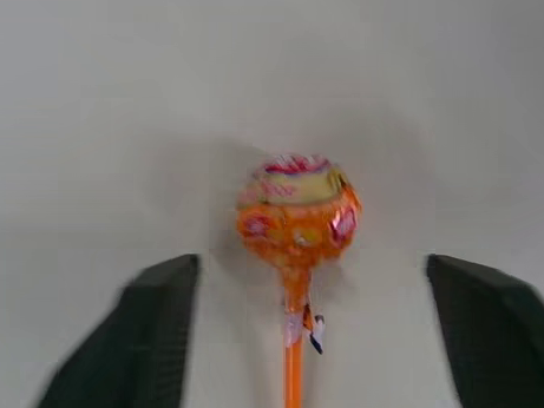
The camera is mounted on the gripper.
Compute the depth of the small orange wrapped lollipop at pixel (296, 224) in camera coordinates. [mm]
96
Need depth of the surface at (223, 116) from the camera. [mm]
112
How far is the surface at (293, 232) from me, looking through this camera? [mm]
97
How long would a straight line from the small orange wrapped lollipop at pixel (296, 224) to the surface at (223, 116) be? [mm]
34
